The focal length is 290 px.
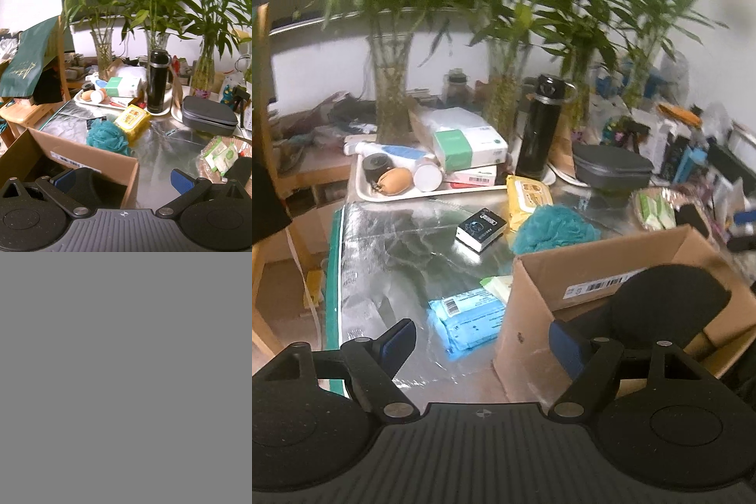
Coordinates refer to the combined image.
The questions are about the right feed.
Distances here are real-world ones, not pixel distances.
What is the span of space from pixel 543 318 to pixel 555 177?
531 mm

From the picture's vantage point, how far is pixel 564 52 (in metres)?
0.54

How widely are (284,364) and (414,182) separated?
466mm

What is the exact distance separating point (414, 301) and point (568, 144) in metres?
0.47

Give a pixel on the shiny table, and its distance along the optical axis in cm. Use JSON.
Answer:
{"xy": [407, 248], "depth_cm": 43.1}

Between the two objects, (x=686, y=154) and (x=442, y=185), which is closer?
(x=442, y=185)

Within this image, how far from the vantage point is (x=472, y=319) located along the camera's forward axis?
0.34 meters

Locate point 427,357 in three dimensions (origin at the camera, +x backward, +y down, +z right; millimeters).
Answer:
(-315, 124, -88)

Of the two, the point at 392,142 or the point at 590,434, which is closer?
the point at 590,434

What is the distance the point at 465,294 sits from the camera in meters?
0.37

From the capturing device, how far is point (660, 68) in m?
1.14

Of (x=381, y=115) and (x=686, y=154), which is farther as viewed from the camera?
(x=686, y=154)

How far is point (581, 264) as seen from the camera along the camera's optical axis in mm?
257

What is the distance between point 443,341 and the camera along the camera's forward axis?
0.33 m

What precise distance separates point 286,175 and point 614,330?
898 millimetres

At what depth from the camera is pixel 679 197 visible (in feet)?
2.15

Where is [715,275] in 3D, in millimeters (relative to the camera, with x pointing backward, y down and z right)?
(-283, 27, 262)

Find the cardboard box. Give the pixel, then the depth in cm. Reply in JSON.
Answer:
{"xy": [553, 278], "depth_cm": 25.3}

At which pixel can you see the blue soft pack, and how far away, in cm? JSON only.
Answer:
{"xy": [465, 322], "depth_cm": 34.0}

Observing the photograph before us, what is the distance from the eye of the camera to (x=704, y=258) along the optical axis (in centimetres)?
29.8
